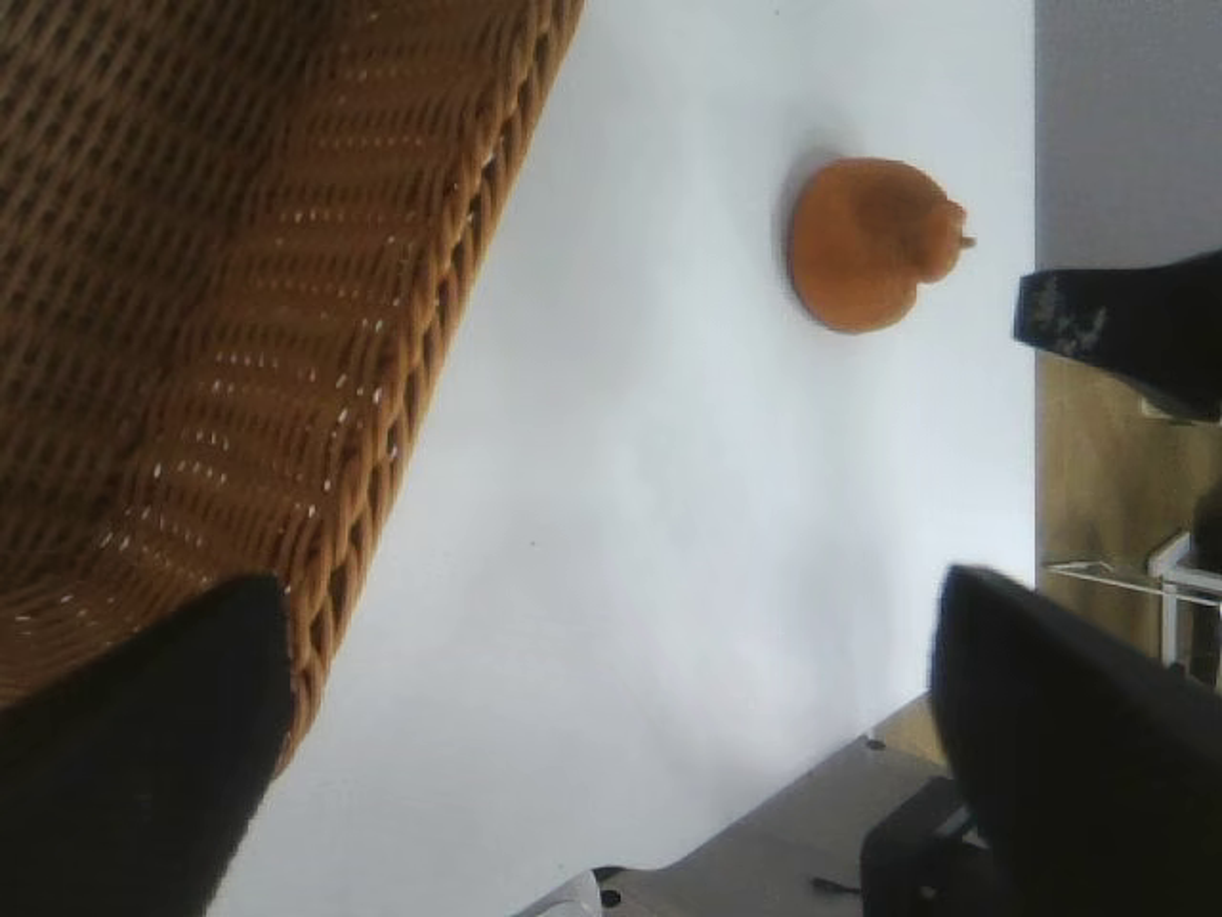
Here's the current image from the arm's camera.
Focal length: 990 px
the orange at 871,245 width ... 8.4 cm
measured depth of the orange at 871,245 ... 47.4 cm
